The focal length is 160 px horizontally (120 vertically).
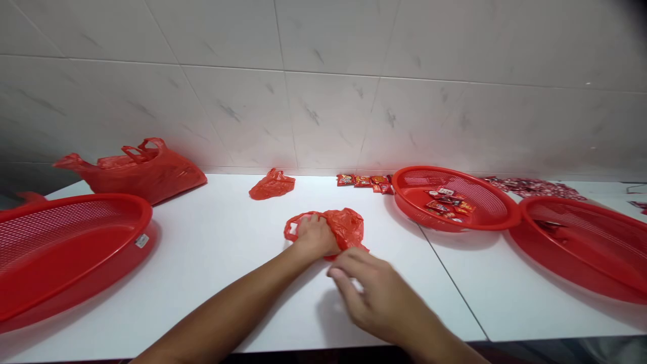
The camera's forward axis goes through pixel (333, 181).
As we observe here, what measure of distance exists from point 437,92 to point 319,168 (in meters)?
0.493

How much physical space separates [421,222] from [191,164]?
2.692 feet

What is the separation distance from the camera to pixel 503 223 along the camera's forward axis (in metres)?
0.418

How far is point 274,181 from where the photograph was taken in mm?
563

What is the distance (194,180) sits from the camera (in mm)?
579

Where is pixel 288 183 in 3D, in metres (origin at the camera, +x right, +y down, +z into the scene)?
(-0.170, 0.009, 0.598)

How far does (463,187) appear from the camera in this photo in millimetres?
647

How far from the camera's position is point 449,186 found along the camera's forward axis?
658 mm

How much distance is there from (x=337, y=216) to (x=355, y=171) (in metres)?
0.367

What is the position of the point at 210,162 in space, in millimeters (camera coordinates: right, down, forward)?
(-486, -98, 631)

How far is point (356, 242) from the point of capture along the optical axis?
1.148ft

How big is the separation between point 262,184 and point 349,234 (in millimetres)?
374

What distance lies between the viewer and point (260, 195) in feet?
1.833

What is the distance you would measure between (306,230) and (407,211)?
36.5 centimetres

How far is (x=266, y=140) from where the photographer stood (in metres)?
0.564

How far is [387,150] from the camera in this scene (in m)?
0.623

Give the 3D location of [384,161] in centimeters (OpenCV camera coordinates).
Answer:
(21.4, -11.4, 66.9)

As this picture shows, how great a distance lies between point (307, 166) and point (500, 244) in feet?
2.341
